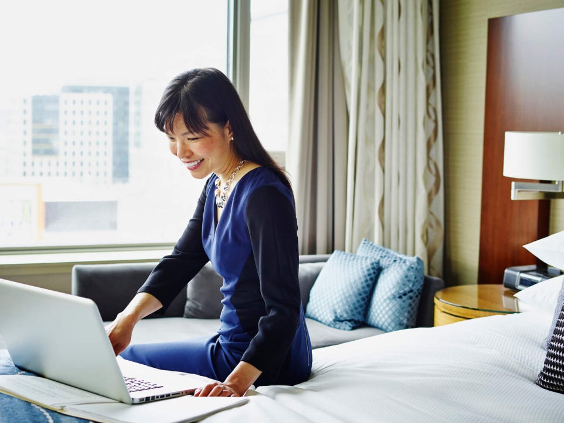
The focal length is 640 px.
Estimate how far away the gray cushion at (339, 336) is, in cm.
292.0
